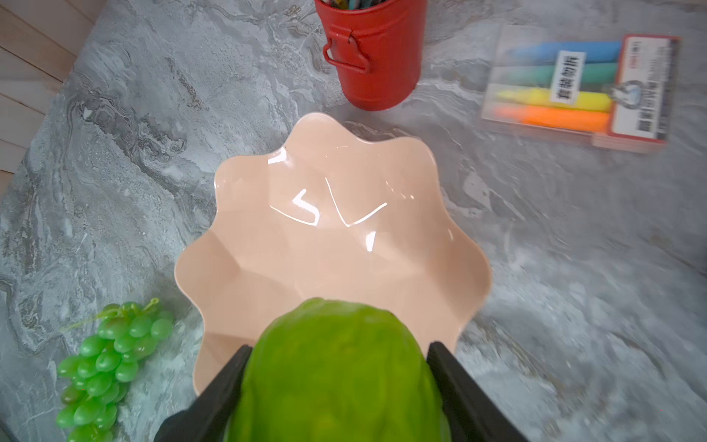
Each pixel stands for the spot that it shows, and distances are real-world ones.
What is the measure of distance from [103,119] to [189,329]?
353 mm

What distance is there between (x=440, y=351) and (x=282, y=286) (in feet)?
0.63

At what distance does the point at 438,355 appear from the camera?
87 millimetres

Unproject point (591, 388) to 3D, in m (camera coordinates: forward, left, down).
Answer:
(0.191, -0.198, 0.124)

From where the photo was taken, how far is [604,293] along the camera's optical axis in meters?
0.20

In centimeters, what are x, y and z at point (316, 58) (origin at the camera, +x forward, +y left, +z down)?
(31.2, 2.4, -18.7)

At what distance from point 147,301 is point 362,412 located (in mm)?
348

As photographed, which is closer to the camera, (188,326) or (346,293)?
(346,293)

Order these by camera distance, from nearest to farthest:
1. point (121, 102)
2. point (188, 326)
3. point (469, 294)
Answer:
point (469, 294)
point (188, 326)
point (121, 102)

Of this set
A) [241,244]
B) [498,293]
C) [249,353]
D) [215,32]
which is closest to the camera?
[249,353]

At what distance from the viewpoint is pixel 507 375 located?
20.5cm

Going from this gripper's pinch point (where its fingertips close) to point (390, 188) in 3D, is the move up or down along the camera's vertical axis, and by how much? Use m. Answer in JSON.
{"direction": "up", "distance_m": 0.075}

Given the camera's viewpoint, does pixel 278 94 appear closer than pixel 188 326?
No

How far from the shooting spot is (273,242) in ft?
0.85

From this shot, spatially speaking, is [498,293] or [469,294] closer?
[469,294]

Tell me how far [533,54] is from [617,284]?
20.1 cm

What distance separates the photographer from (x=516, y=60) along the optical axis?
0.23 meters

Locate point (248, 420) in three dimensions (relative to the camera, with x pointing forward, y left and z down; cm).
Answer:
(6.5, 2.3, 5.0)

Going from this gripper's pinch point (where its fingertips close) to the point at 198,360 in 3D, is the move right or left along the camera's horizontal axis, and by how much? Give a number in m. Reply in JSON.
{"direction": "left", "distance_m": 0.111}

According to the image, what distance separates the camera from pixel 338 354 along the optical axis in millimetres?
71

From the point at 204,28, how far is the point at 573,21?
46.2 cm

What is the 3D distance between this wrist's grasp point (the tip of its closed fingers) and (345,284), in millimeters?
152

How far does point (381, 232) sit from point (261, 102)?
0.733ft

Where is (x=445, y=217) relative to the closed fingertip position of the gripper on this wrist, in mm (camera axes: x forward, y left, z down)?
(100, -87, -50)

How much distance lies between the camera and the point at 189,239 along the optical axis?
0.31 meters

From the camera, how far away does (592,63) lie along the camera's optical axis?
0.22 m

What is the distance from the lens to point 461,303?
17.6 centimetres
